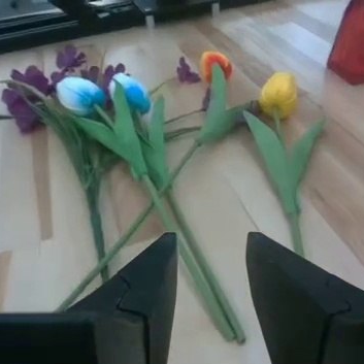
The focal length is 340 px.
- Horizontal and vertical move so the jaws point at the yellow tulip seen at (x=277, y=95), in mm?
- right 74 millimeters and up 28 millimeters
- How far past the fingertips, in the pointing direction, is the yellow tulip seen at (x=277, y=95), in mm?
- 205 millimeters
